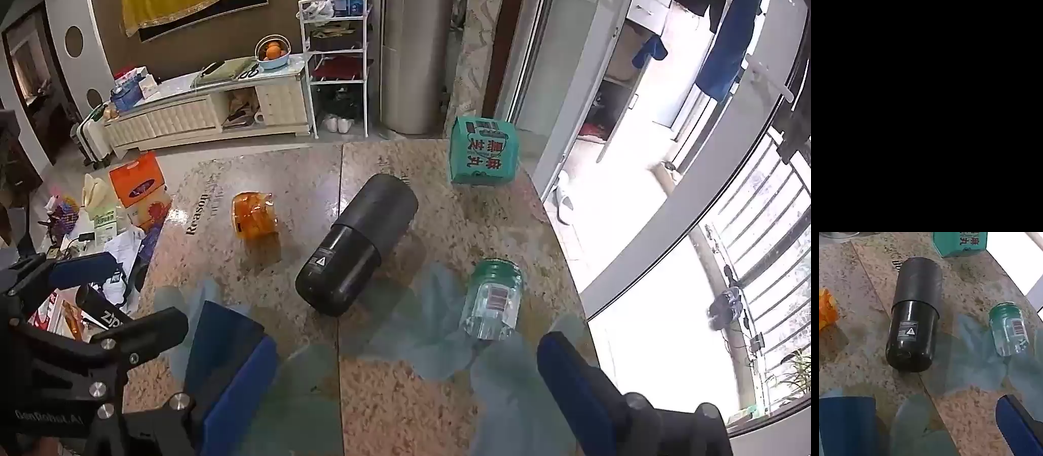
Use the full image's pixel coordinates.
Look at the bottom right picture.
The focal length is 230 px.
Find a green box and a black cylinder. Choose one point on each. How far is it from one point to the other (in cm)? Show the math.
Green box: at (960, 233), depth ≈ 41.7 cm
Black cylinder: at (914, 315), depth ≈ 31.0 cm
Gap in the image plane ≈ 19.9 cm
Depth gap = 41.7 − 31.0 = 10.7 cm
Total distance = √(gap in the image plane² + depth gap²) = √(19.9² + 10.7²) = 22.6 cm
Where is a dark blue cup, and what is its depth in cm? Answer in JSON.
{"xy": [848, 443], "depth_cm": 22.1}
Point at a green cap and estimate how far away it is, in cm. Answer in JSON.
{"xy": [1005, 312], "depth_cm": 36.3}
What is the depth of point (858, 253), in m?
0.452
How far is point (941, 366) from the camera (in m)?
0.354
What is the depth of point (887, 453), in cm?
27.7
